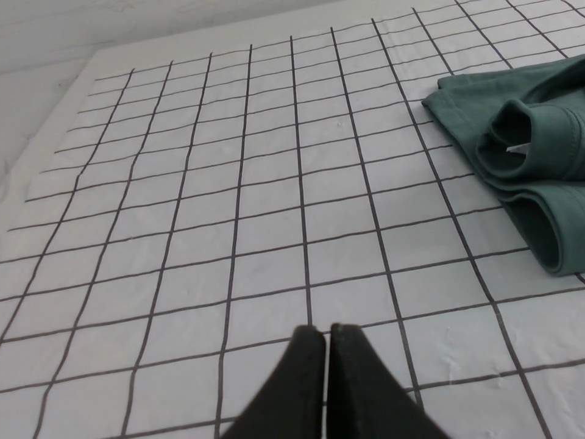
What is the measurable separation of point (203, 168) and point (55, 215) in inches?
4.34

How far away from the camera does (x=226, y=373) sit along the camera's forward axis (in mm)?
271

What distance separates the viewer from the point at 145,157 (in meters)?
0.45

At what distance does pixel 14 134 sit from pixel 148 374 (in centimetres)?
41.7

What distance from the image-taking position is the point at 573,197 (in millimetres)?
274

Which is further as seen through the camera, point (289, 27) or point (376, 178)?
point (289, 27)

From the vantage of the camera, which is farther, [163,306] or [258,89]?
[258,89]

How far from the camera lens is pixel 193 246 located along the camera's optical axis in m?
0.35

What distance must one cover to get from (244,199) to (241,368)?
0.14 metres

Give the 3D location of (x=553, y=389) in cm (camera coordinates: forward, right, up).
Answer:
(23.1, 11.2, -7.3)

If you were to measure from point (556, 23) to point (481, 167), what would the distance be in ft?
0.83

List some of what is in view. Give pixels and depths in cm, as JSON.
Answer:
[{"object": "small white tag", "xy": [517, 149], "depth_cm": 32.3}]

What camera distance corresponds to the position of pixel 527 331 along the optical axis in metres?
0.26

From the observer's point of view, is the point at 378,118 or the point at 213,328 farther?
the point at 378,118

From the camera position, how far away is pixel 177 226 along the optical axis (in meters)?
0.37

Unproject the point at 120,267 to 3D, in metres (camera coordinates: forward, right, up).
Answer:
(0.347, -0.106, -0.030)

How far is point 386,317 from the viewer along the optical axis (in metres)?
0.28

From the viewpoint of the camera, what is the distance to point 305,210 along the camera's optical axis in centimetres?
36.2
